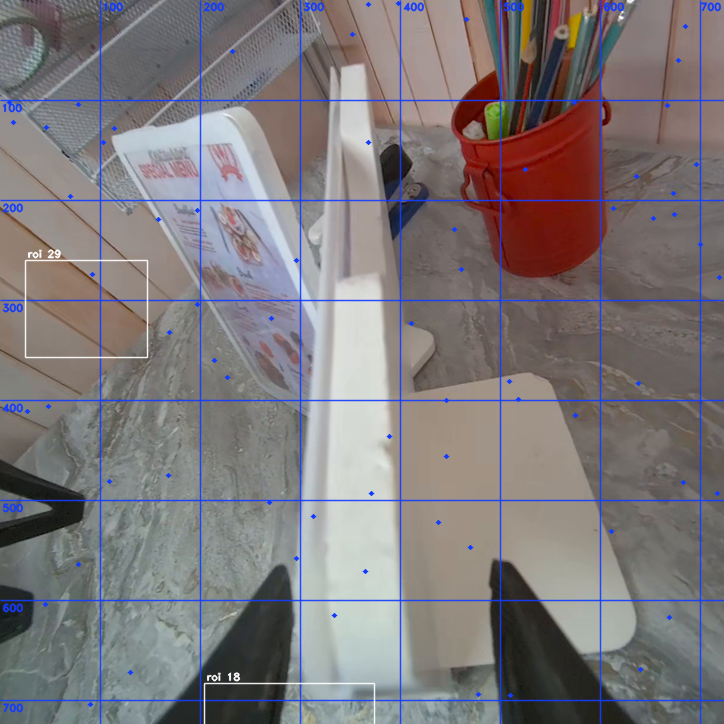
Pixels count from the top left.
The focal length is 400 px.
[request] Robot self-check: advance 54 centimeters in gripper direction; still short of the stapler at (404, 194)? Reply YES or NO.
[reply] NO
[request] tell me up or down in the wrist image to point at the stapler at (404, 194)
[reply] Up
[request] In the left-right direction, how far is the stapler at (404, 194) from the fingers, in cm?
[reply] Right: 0.7 centimeters
